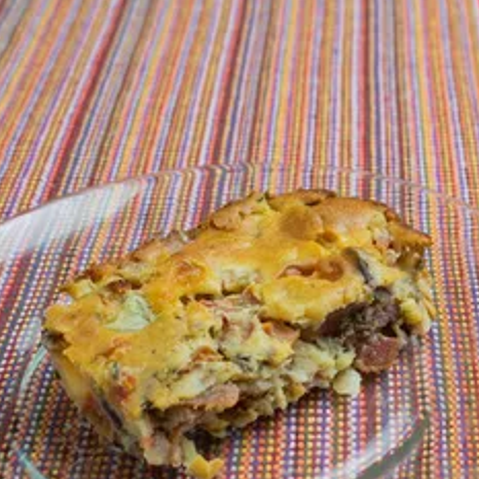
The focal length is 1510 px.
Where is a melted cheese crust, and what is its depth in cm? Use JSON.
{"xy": [229, 303], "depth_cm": 41.0}
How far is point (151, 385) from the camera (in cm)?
38.6
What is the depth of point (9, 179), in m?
0.55
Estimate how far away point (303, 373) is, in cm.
41.7
